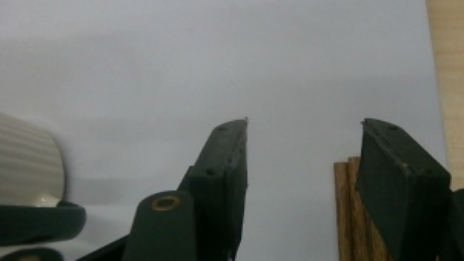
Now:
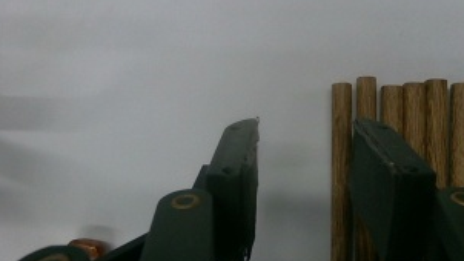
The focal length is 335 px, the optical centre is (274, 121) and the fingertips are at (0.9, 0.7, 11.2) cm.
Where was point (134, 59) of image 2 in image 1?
[183, 147]
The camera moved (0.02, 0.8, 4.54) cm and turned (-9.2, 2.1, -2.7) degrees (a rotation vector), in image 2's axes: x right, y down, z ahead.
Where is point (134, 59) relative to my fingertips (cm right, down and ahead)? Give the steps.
Match in image 1: (183, 147)
Lens distortion: small
Corrected for the turn = (183, 147) rotated by (9.2, -2.1, 2.7) degrees = (170, 88)
Disparity in x = 170 - 134 = 36 px
Pixels from centre = 170 - 274 = -104 px
Depth = (focal length * move right - pixels from centre * move ahead) / disparity = (335 * 0.02 - (-104) * 4.54) / 36 = (6.7 - (-472.16)) / 36 = 478.86 / 36 = 13.3 cm
Right of the camera = (x - centre x) * depth / focal length = (134 - 274) * 13.3 / 335 = -5.6 cm
Down from the camera = (y - centre y) * depth / focal length = (59 - 121) * 13.3 / 335 = -2.5 cm
From the fingertips = (right, down, depth) - fingertips = (-5.6, -2.5, 13.3) - (0.9, 0.7, 11.2) = (-6.5, -3.2, 2.1) cm
Between the fingers? no
